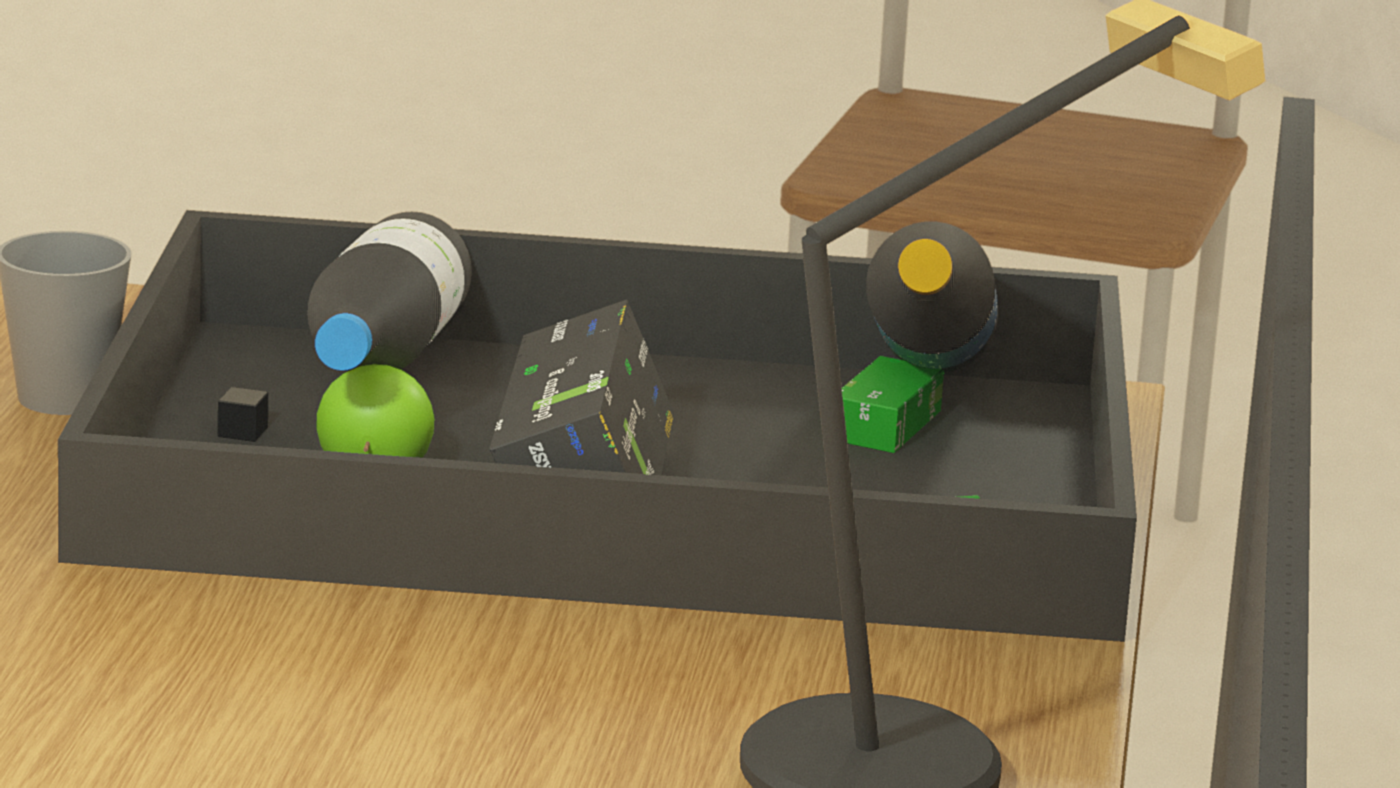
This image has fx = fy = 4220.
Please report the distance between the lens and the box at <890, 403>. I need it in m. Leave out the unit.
2.58

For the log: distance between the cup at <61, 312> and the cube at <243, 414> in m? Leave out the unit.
0.13

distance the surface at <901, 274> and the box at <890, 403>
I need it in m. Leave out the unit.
0.21

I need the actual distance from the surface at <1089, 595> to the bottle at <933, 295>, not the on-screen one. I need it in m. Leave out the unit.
0.20

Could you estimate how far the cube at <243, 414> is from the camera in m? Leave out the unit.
2.55

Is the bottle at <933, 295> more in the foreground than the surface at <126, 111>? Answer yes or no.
yes

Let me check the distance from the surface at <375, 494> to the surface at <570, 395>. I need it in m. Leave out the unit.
0.13

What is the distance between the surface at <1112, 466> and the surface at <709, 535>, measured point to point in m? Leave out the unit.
0.24

